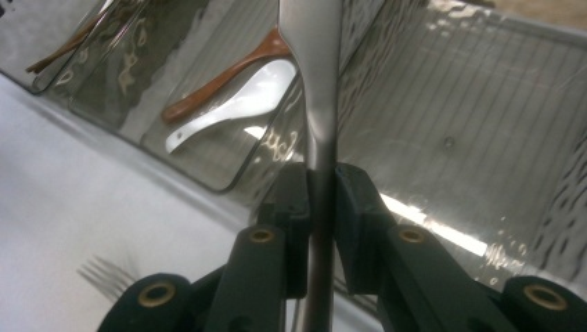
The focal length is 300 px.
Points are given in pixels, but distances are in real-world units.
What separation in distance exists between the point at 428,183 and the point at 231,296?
0.206 meters

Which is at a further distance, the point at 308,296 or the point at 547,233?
the point at 547,233

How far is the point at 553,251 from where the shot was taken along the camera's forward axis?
18.7 centimetres

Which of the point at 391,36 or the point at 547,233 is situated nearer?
the point at 547,233

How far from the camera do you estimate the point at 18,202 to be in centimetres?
30.0

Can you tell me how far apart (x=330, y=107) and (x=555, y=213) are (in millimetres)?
198

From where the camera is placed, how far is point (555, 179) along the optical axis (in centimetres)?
20.7

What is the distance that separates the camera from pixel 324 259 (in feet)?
0.290

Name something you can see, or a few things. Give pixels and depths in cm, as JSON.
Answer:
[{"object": "long silver metal utensil", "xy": [317, 83], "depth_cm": 8.4}]

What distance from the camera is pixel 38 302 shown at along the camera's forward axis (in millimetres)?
260

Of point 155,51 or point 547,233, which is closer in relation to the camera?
point 547,233

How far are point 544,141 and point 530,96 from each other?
0.038 metres

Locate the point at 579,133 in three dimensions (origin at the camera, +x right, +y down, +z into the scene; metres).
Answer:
(0.204, -0.023, 0.213)

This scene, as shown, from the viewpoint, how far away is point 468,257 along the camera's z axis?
0.203 metres

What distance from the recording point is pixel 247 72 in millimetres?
286

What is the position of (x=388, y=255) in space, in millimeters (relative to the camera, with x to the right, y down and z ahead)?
(20, 19, 64)

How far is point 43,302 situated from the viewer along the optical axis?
25.9cm

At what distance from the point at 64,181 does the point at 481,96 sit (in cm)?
38.7
